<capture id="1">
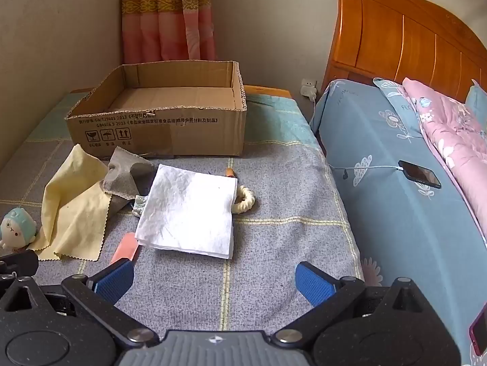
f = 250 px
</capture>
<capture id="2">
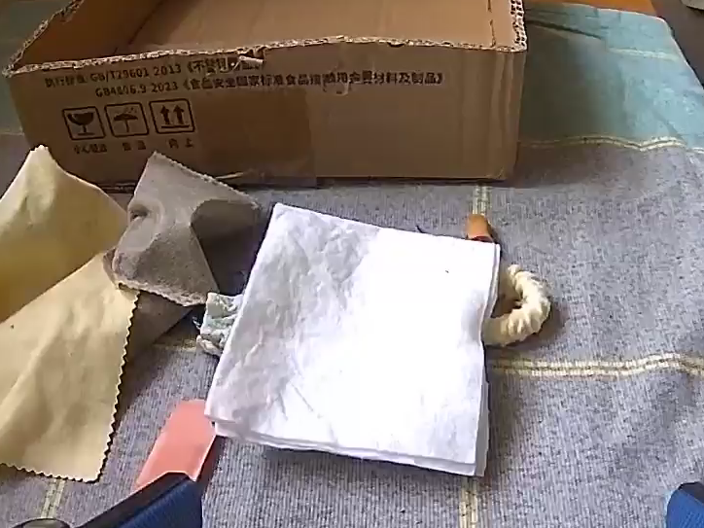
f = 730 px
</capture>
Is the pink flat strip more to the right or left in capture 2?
left
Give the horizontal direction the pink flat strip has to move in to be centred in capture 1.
right
